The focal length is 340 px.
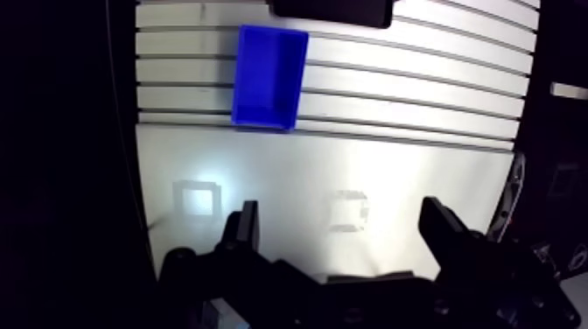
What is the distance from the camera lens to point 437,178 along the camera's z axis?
643mm

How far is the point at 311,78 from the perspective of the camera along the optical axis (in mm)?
568

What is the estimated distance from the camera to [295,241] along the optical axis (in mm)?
696

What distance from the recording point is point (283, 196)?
2.129 ft

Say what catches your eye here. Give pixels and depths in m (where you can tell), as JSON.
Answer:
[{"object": "blue bin", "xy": [269, 73], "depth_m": 0.560}, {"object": "smooth plate", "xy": [367, 166], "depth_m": 0.628}, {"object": "black tray", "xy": [332, 10]}]

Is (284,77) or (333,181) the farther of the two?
(333,181)

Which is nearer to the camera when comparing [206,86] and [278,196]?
[206,86]

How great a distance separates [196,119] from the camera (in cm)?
59.4

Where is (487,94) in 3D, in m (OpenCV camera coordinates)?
(0.421, -0.149, 0.579)

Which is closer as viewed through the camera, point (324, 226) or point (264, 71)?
point (264, 71)

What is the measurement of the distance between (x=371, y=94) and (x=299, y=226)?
0.298m

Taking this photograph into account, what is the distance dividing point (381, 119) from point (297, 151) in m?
0.170

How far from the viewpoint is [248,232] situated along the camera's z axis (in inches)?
5.33

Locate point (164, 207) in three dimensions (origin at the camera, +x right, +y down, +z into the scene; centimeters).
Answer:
(-24.0, 8.2, 65.8)

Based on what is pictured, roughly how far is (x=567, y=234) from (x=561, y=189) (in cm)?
53.6

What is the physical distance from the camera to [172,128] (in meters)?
0.587

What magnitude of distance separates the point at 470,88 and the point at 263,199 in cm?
46.8

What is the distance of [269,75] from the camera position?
56.1cm
